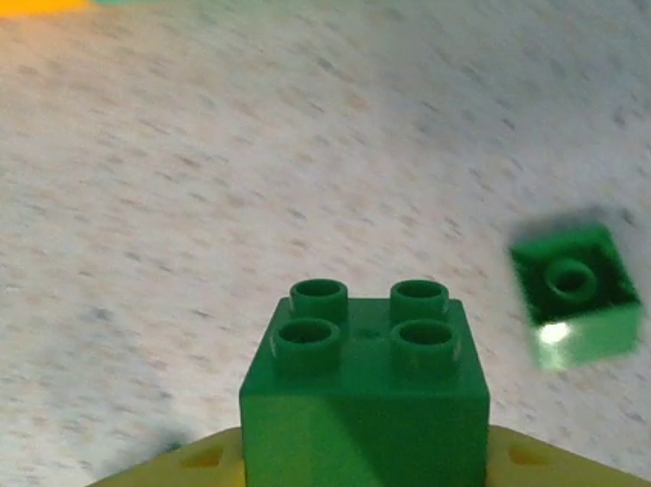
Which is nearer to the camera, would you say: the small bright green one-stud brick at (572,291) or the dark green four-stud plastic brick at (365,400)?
the dark green four-stud plastic brick
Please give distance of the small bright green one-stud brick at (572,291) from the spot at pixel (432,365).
about 0.116 m
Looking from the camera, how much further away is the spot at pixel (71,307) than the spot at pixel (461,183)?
about 0.032 m
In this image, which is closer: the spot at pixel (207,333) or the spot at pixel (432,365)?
the spot at pixel (432,365)
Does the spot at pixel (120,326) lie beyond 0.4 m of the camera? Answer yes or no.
no
